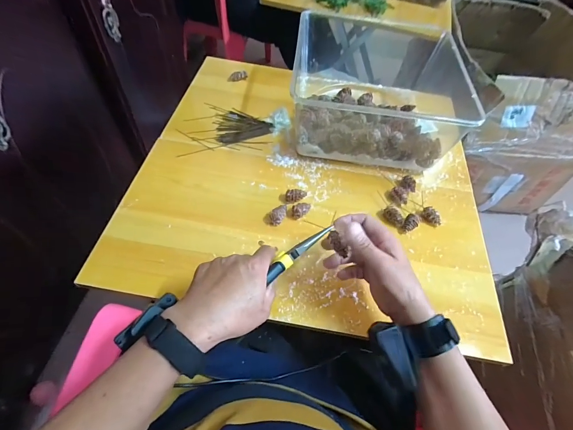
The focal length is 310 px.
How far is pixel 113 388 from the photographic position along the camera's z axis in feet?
0.875

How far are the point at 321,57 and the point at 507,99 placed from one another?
656mm

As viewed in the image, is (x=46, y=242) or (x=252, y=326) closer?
(x=252, y=326)

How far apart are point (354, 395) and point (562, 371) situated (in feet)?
1.037

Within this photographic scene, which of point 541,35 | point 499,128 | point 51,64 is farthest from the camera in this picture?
point 541,35

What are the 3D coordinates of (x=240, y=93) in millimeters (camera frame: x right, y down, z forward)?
(-101, -265, 683)

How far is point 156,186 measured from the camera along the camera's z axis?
52.3cm

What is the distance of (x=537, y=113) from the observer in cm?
87.0

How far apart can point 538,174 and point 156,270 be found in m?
1.137

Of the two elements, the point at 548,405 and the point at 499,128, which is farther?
the point at 499,128

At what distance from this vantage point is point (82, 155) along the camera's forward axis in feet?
2.556

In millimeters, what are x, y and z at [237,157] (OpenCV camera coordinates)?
(-89, -106, 573)

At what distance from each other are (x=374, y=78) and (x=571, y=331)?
4.100ft

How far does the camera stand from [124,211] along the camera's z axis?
1.594 ft

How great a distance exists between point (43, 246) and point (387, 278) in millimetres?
747

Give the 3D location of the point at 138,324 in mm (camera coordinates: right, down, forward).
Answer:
(-148, 109, 313)

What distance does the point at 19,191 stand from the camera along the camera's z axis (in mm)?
635

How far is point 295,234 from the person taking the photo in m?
0.498

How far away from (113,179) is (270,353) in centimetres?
68.7

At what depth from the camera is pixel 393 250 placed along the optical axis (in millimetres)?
372

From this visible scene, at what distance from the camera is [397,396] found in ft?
1.403

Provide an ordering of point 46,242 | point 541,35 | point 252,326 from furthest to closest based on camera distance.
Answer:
point 541,35
point 46,242
point 252,326

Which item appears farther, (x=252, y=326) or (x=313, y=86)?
(x=313, y=86)
